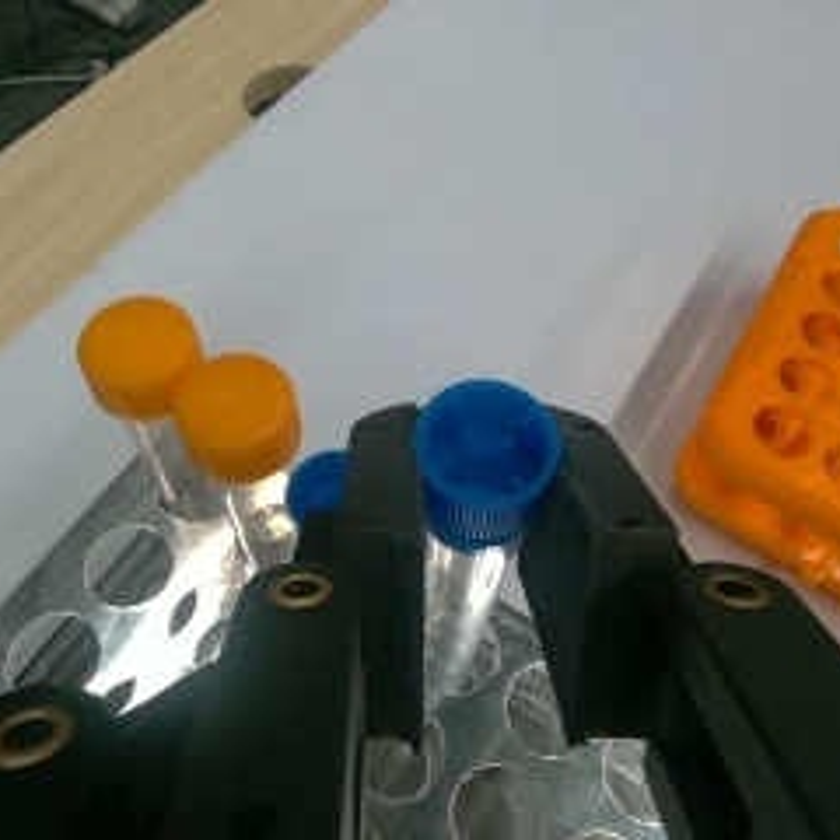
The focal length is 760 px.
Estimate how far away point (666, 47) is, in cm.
39.2
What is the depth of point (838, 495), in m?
0.216
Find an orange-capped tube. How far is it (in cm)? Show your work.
Position in the image: (236, 411)
Opposite edges: (204, 474), (300, 442)
Apparent size = √((300 - 204)² + (474 - 442)²) = 101 px
Real size ≈ 1.7 cm
Distance = focal length × real size / apparent size = 760 × 1.7 / 101 = 12.8 cm
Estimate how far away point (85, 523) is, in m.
0.170
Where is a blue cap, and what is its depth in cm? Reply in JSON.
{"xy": [488, 446], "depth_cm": 9.5}
